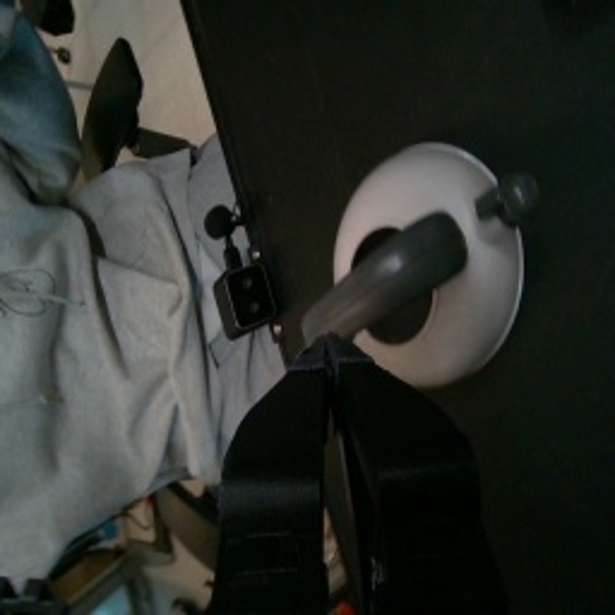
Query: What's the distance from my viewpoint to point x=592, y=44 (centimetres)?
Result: About 19.4 cm.
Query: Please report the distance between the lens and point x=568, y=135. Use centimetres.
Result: About 20.7 cm.
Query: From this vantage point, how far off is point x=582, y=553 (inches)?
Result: About 8.9 in.
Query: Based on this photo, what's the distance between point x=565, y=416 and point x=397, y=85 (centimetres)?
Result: About 19.2 cm.
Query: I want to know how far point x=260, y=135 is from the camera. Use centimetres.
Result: About 34.1 cm.
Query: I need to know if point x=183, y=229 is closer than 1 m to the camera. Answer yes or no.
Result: Yes.
